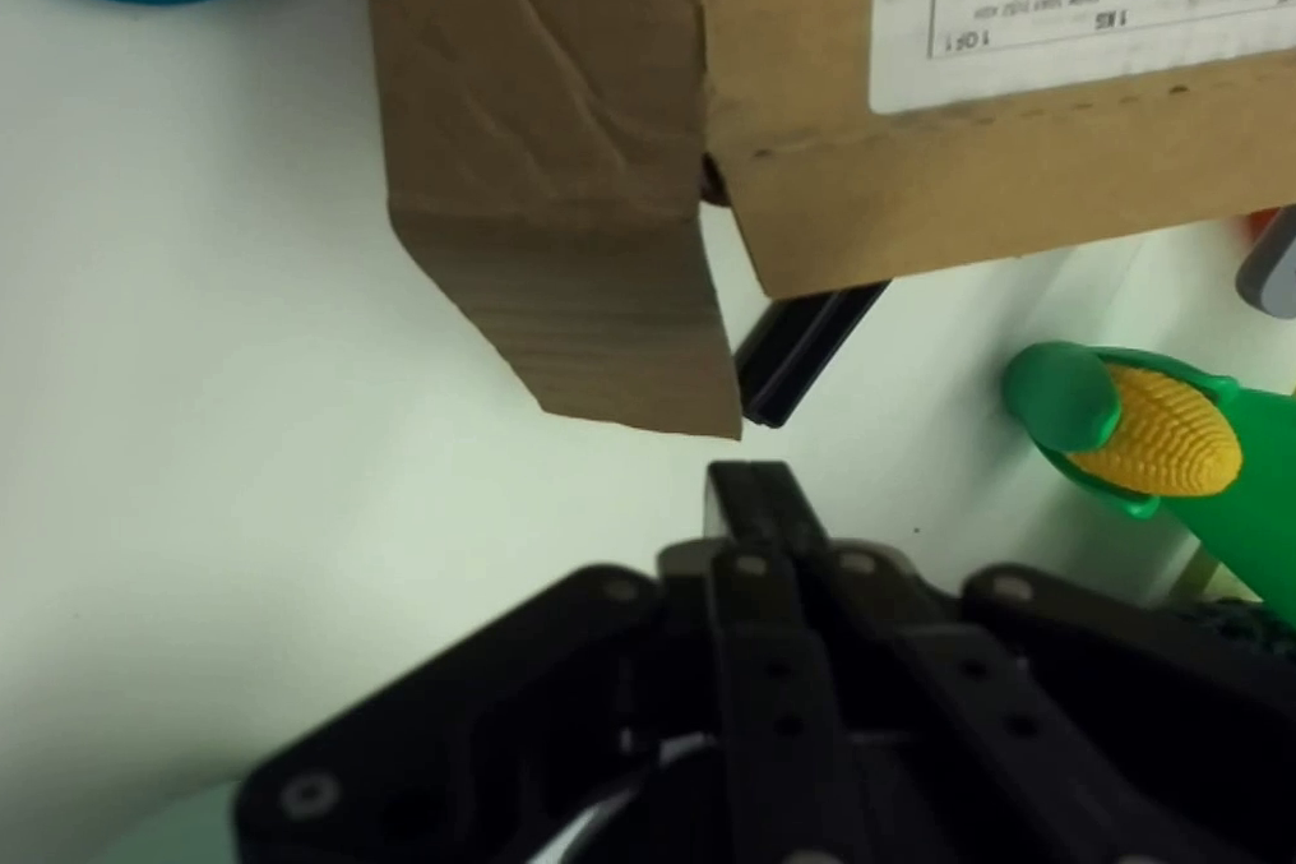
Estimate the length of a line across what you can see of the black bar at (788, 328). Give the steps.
Actual size ≈ 2.6 cm
Opposite edges: (765, 311), (830, 359)
Size in the image = √((830 − 765)² + (359 − 311)²) = 81 px
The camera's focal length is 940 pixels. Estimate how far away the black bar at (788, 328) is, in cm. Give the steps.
Distance = focal length × actual size / size in the image = 940 × 2.6 / 81 = 30.2 cm
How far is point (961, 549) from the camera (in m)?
0.371
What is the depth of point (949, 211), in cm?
16.9
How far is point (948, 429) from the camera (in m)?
0.345
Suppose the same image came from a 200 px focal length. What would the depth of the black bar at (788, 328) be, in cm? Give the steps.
Distance = focal length × actual size / size in the image = 200 × 2.6 / 81 = 6.4 cm
